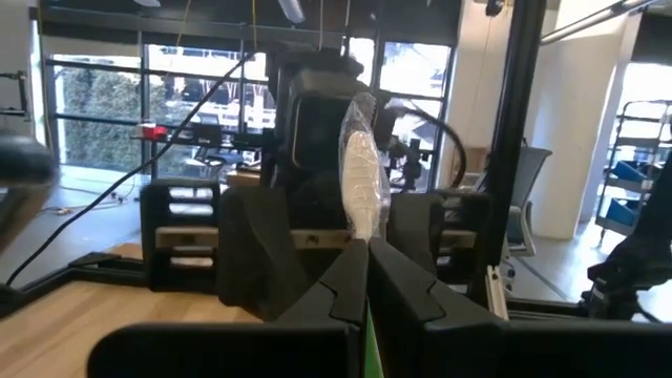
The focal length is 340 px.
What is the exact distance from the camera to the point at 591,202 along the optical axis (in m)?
4.040

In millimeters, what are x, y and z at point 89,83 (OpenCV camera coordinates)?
(-3152, -1381, 4266)

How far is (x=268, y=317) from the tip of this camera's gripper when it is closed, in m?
0.056

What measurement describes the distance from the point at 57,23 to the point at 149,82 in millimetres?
1336

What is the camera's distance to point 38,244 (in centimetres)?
270.2

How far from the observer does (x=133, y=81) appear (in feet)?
13.833

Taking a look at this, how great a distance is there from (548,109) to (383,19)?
214.1 centimetres

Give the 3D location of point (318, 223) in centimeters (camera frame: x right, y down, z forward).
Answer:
(-1.1, 1.7, 18.5)

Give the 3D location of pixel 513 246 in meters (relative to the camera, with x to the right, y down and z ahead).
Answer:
(1.205, 0.370, 2.320)

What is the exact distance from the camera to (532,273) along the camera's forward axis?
3046mm

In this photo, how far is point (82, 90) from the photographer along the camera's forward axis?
4290 millimetres

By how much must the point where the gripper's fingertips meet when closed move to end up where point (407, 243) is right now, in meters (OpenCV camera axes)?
(0.022, 0.005, 0.049)

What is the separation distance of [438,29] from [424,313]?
4.335 metres

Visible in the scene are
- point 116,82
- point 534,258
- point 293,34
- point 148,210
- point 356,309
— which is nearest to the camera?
point 356,309

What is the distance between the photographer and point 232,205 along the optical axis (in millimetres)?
153

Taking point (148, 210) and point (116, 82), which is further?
point (116, 82)

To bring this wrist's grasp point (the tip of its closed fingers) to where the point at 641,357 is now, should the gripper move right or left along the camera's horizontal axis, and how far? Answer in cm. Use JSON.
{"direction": "right", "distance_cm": 2.2}

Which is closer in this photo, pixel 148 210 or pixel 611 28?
pixel 148 210

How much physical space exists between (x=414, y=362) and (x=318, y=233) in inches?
4.81

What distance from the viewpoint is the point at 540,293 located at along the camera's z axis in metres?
2.674

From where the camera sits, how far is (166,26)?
406.2cm

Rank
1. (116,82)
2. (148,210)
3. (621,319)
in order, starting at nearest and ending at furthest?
(148,210), (621,319), (116,82)

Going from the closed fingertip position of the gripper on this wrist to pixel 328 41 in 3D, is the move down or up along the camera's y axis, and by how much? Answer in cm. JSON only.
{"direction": "up", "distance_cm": 170.5}

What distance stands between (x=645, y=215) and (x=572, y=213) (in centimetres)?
397.9

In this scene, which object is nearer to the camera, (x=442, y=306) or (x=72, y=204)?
(x=442, y=306)

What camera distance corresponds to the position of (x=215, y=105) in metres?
4.101

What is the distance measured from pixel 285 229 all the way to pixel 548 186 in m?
4.506
